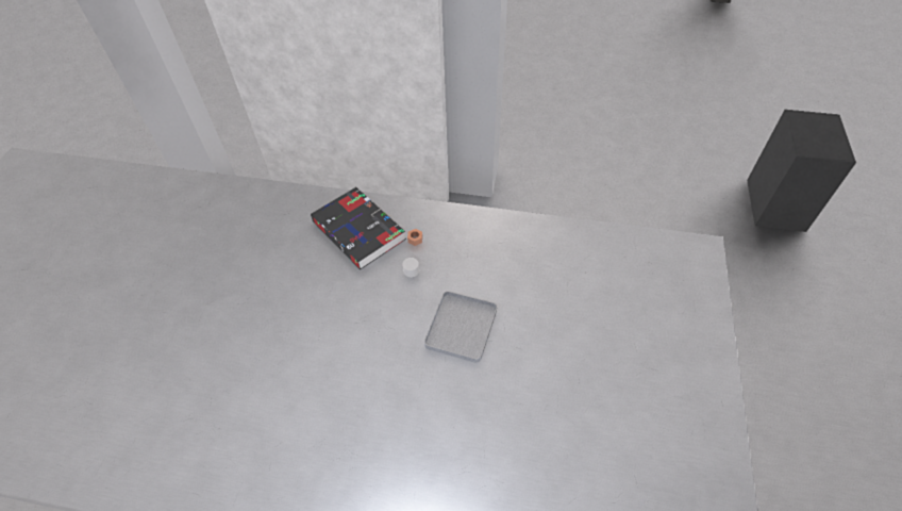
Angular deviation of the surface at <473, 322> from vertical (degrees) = 90
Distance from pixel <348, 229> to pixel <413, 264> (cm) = 17.9
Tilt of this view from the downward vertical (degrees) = 38
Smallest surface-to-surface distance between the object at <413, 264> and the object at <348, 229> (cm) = 6.0
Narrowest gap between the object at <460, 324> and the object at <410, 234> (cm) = 15.1
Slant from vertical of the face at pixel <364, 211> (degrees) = 90
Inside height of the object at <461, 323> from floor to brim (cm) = 1.2
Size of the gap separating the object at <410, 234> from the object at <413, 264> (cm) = 5.2
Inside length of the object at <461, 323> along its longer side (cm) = 13.0
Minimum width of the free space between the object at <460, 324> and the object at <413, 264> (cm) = 8.1
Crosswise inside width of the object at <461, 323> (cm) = 11.2
